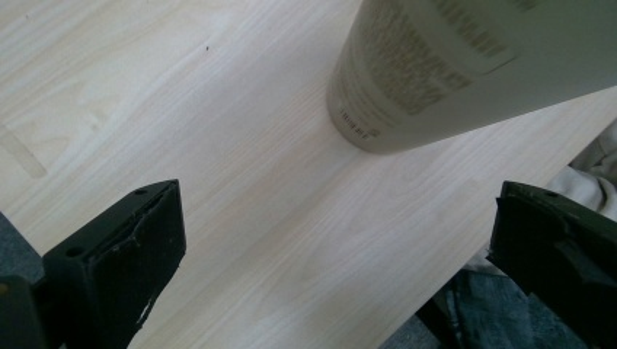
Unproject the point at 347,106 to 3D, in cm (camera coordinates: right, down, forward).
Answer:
(2.1, -3.8, 17.5)

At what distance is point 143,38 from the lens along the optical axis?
210mm

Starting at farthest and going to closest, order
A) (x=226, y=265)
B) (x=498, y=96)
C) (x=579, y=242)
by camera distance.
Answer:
(x=226, y=265) → (x=498, y=96) → (x=579, y=242)

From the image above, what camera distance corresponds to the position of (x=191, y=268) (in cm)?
20.5

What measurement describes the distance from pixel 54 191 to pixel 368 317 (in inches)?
8.74

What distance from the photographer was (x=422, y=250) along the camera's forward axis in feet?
0.70

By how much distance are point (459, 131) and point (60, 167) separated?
23.8cm

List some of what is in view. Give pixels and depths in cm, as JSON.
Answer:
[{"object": "bottle", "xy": [467, 66], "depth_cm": 9.0}]

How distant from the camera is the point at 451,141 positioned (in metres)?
0.22

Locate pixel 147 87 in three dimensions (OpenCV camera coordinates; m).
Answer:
(-0.107, -0.058, 0.209)

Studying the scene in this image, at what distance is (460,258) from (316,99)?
0.15 metres

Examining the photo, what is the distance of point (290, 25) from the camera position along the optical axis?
217 millimetres

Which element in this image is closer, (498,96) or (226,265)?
(498,96)

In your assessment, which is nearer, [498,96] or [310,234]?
[498,96]

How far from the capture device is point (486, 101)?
0.10 m

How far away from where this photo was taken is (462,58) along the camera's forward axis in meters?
0.09

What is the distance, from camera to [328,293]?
20.9cm
